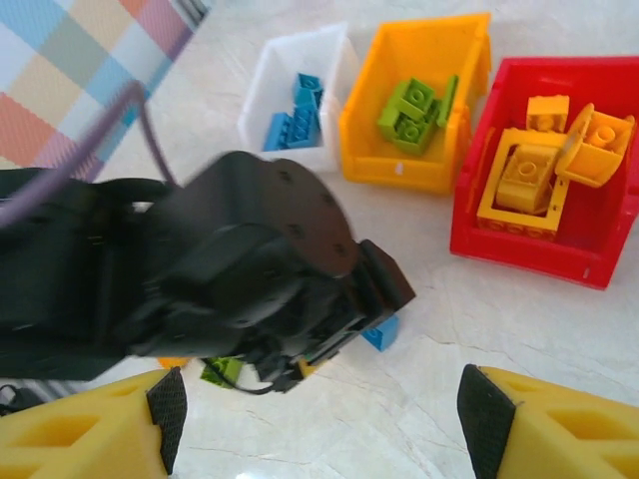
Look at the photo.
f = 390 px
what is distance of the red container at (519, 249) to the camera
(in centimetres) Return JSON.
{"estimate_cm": 31.6}
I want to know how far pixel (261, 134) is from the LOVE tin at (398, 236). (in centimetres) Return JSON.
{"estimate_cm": null}
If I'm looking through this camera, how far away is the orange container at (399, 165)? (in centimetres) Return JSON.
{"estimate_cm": 39.7}
